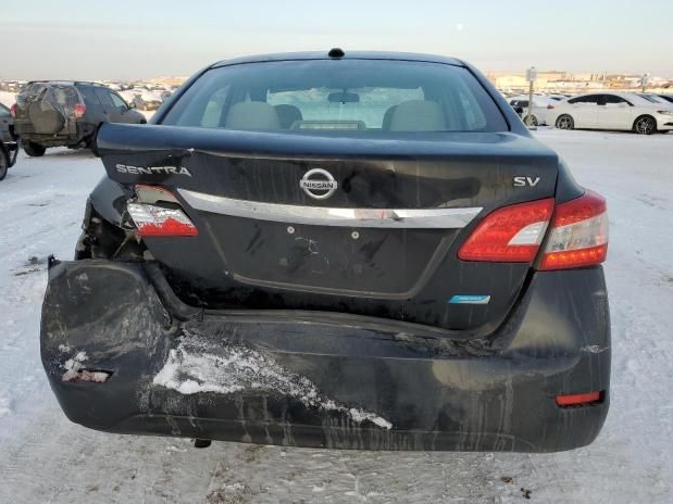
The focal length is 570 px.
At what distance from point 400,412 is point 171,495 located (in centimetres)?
97

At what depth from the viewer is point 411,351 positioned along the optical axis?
160 centimetres

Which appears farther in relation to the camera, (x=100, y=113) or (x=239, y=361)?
(x=100, y=113)

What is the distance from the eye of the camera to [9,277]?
4.42 meters

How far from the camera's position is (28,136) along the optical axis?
1256cm

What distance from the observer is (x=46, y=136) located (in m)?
12.4

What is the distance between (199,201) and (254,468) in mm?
1114

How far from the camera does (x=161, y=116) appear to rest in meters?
2.50

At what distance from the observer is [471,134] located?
82.5 inches

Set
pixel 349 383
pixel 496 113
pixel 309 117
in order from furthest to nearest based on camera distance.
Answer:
pixel 309 117 > pixel 496 113 > pixel 349 383

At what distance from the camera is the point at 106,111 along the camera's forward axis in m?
13.7

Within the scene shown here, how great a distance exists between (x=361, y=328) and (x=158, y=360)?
0.60 meters

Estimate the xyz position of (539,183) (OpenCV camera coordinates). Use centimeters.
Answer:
(57, -19, 161)

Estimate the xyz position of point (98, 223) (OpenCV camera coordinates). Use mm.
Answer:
(-803, -97, 1929)

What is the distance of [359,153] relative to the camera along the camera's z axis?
1.58 m

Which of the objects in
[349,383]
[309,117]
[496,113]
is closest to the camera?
[349,383]

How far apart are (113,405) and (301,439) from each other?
1.87ft

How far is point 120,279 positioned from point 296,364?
1.97 feet

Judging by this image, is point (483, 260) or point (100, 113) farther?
point (100, 113)

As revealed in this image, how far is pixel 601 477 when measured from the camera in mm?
2136

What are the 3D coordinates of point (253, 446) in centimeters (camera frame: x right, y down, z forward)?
(-34, 80, 235)

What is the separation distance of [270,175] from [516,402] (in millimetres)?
939

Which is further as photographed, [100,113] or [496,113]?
[100,113]
